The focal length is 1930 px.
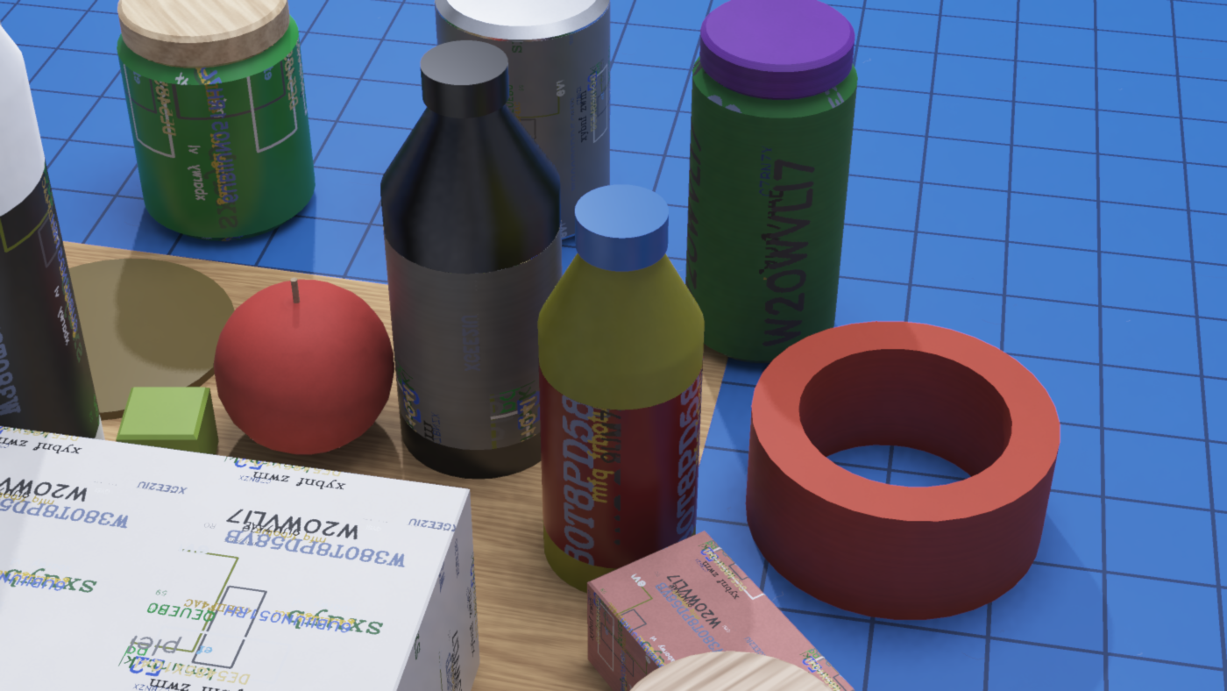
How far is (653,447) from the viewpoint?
64.5cm

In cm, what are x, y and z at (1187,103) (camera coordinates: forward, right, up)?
(95.1, 28.2, 11.9)

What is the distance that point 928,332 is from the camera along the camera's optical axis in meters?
0.730

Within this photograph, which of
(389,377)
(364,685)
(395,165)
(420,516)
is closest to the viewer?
(364,685)

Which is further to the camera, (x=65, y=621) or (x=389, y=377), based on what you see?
(x=389, y=377)

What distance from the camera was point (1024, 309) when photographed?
820 mm

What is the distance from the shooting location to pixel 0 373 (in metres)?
0.638

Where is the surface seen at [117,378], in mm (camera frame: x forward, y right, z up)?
(776, -199, -13)

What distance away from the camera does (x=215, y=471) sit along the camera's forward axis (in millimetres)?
617

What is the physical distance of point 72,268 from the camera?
2.734 ft

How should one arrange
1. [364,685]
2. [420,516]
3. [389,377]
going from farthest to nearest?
[389,377]
[420,516]
[364,685]

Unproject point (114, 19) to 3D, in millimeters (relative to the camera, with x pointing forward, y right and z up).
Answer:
(1013, -261, 170)

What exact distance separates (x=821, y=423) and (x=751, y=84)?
0.427ft

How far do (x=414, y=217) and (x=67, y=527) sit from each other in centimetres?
15.9

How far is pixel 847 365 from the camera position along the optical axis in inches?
28.42

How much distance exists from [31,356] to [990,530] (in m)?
0.328

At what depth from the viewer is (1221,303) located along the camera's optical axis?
32.43 inches

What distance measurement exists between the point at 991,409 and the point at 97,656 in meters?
0.333

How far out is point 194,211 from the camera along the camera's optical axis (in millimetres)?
841

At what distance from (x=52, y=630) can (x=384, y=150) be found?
39.7cm

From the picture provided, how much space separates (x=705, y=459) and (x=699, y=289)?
0.074 m

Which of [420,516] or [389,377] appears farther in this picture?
[389,377]

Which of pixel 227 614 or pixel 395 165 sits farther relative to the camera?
pixel 395 165
